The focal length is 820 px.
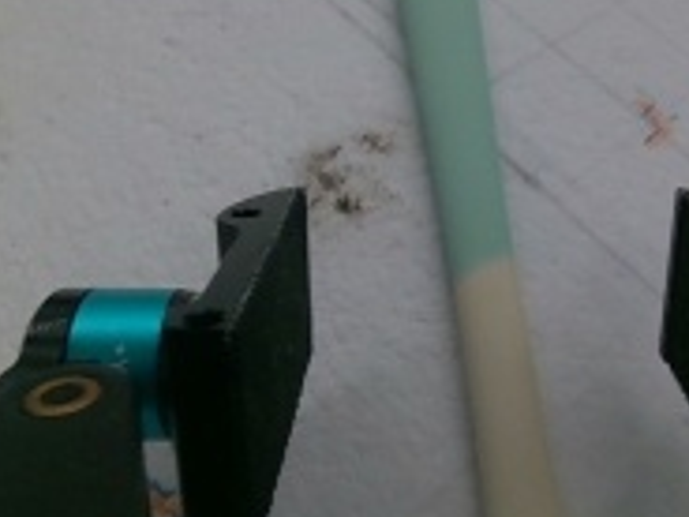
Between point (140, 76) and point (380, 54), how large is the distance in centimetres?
4.3

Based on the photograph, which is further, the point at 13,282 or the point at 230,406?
the point at 13,282

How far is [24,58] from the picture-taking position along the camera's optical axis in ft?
0.478

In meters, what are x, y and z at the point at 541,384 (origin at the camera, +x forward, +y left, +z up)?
(0.115, -0.028, -0.018)

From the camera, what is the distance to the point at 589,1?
15.6 centimetres

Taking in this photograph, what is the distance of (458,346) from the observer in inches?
4.65

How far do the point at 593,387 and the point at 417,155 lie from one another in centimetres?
4.8

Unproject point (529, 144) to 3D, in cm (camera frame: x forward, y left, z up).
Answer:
(13.8, -3.2, 2.0)

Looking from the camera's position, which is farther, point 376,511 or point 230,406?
point 376,511

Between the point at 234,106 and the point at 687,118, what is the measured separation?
0.081 metres

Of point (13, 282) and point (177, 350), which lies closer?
point (177, 350)

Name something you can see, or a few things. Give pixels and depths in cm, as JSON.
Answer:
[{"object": "slim spatula", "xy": [462, 189], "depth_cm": 12.6}]

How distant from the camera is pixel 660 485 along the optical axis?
108mm

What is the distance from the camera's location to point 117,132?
137mm

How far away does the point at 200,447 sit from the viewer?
0.073 meters

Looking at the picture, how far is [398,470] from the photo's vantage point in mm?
109

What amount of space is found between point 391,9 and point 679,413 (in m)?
0.090

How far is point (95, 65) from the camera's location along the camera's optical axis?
0.475 ft
